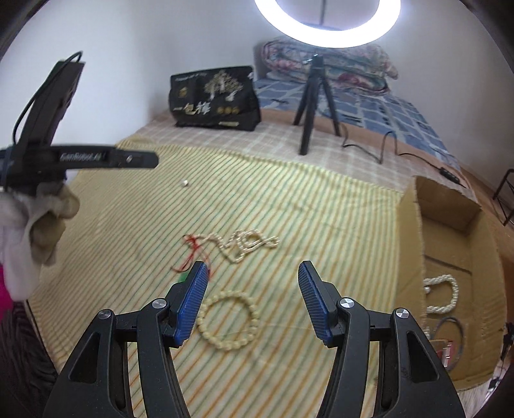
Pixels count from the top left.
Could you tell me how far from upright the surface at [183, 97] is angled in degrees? 22 deg.
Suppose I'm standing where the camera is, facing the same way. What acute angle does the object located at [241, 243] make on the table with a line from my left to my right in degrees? 6 deg.
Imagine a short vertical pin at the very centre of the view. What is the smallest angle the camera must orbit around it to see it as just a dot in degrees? 43 deg.
